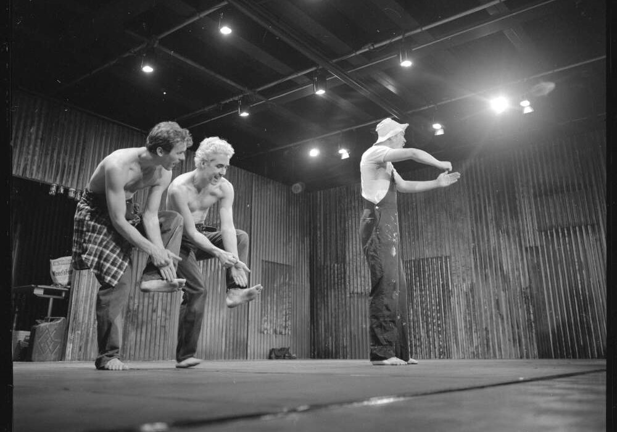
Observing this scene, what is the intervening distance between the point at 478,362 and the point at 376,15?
3.75 metres

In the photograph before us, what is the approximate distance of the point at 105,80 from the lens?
6.08m

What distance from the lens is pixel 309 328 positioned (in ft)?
30.8

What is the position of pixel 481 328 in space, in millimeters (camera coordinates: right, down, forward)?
(2822, 1826, 7598)

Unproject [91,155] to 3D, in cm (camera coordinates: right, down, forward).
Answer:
(-309, -86, 662)

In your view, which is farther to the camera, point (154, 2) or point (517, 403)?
point (154, 2)

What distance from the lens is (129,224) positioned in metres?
2.53

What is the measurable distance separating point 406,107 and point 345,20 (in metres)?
2.31

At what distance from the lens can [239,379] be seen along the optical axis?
1.38m

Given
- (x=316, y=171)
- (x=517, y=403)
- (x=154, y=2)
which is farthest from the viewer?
(x=316, y=171)

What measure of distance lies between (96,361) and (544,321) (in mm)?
6748

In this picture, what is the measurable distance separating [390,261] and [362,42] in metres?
3.43

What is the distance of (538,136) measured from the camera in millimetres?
7676

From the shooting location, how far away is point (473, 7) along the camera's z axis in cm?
505

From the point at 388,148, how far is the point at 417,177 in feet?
18.3

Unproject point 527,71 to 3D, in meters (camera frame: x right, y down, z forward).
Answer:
(2.90, -1.92, 6.18)

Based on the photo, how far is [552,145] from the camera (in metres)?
7.63

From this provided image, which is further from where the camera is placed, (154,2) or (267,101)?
(267,101)

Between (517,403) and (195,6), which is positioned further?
(195,6)

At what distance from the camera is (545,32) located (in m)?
5.45

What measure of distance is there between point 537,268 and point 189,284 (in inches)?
245

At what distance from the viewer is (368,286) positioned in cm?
880

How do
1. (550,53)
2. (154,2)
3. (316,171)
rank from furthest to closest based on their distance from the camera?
(316,171) > (550,53) > (154,2)
